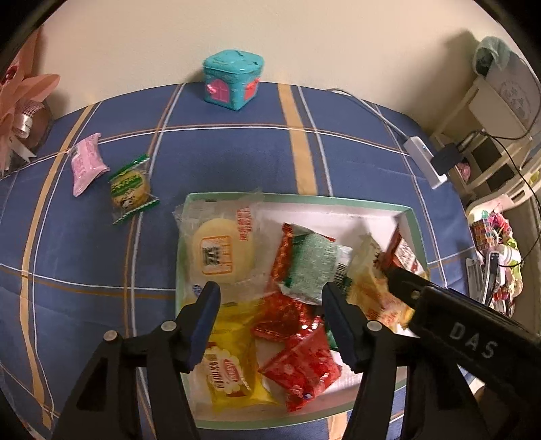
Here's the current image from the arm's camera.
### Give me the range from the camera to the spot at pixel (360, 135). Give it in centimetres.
32.5 centimetres

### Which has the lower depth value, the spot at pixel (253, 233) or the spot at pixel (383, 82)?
the spot at pixel (253, 233)

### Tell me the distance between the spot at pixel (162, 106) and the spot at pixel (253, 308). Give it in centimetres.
35.1 centimetres

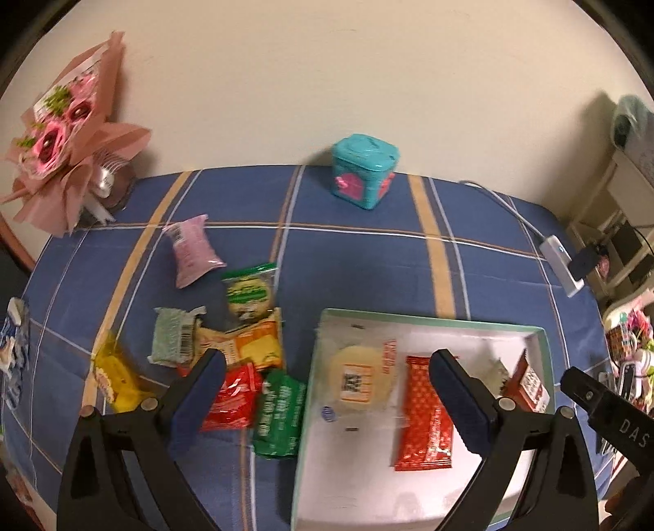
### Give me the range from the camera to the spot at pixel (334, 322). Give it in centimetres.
23.1 centimetres

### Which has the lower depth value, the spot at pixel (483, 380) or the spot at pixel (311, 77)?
the spot at pixel (483, 380)

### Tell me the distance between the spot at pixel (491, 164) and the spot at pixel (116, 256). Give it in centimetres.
69.1 centimetres

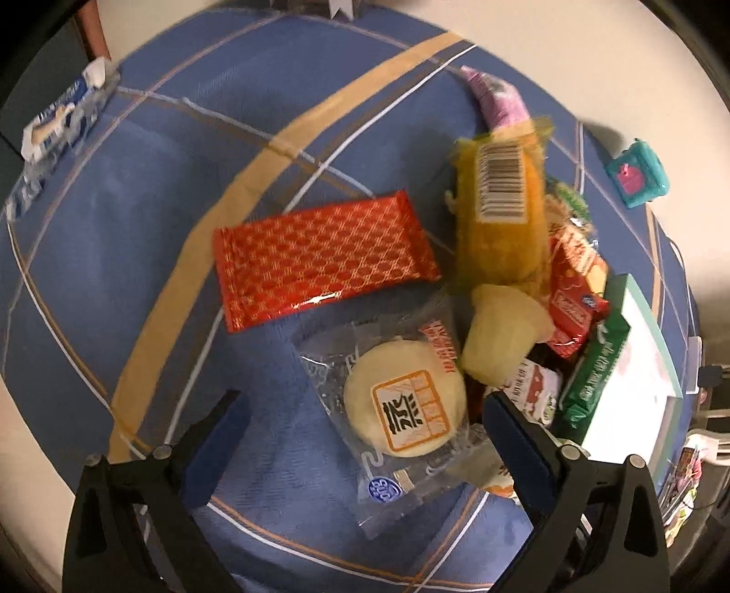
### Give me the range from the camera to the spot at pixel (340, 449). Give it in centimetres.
14.0 centimetres

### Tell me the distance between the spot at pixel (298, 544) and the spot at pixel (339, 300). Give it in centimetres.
15.3 centimetres

